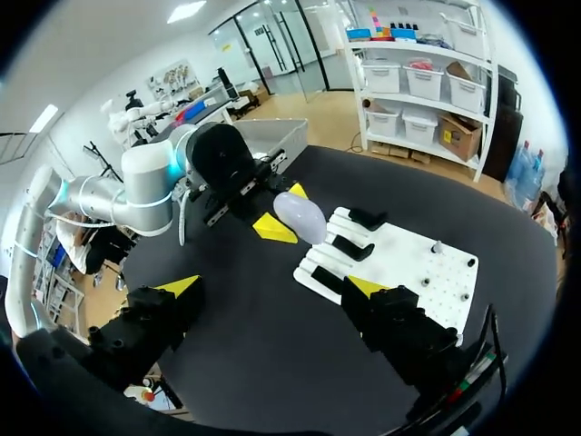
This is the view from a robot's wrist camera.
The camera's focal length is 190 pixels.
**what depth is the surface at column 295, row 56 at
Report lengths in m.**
That's 2.350 m.

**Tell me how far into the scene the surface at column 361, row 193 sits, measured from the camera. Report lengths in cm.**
I'd estimate 36.4 cm.

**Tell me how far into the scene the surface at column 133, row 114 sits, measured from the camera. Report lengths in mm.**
Around 1045 mm.

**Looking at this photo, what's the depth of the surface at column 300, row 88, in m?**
3.378 m.

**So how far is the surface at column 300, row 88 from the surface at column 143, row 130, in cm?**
~307.4 cm

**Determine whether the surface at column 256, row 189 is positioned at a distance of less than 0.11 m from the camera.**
nope

